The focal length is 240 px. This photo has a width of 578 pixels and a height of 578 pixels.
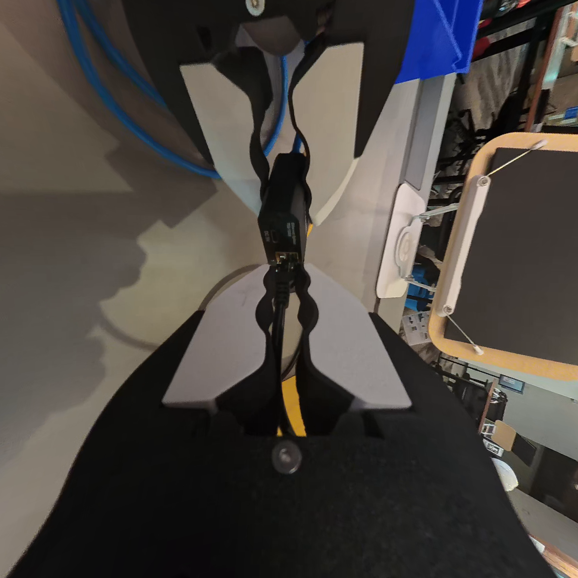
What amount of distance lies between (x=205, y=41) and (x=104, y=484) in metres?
0.135

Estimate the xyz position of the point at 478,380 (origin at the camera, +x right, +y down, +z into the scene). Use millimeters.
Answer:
(3220, 1558, 4121)

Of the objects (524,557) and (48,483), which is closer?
(524,557)

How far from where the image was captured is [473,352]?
386 mm

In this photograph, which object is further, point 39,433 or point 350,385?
point 39,433

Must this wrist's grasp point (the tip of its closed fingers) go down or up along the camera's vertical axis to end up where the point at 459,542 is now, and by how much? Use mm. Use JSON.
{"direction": "down", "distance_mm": 51}

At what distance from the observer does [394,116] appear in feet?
1.293

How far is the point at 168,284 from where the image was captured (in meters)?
0.201

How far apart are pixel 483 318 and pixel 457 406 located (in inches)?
15.81

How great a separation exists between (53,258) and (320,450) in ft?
0.620

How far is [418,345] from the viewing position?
3.487m

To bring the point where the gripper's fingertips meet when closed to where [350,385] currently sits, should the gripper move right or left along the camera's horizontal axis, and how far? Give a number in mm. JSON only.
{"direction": "right", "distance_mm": 18}

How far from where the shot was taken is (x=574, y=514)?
4.534 meters

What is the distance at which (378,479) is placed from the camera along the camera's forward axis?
0.046 m

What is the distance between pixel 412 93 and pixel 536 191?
254 mm

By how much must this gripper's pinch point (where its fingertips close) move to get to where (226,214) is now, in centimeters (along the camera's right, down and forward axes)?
(-5.8, -5.9, 8.2)

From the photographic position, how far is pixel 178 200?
19.3 cm

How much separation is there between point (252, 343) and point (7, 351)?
0.554 ft

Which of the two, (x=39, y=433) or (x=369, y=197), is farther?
(x=369, y=197)

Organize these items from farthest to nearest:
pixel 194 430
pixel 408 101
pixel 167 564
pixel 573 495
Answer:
1. pixel 573 495
2. pixel 408 101
3. pixel 194 430
4. pixel 167 564

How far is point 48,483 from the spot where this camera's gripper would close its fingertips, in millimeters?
226

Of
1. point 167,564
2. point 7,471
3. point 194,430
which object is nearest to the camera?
point 167,564

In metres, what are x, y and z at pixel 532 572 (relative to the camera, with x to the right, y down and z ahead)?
(0.039, 0.046, 0.039)

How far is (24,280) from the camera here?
0.143 metres

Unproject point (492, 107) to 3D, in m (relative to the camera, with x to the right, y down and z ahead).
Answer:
(2.855, -2.539, 3.394)

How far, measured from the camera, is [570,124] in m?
3.844

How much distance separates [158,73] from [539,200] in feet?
1.548
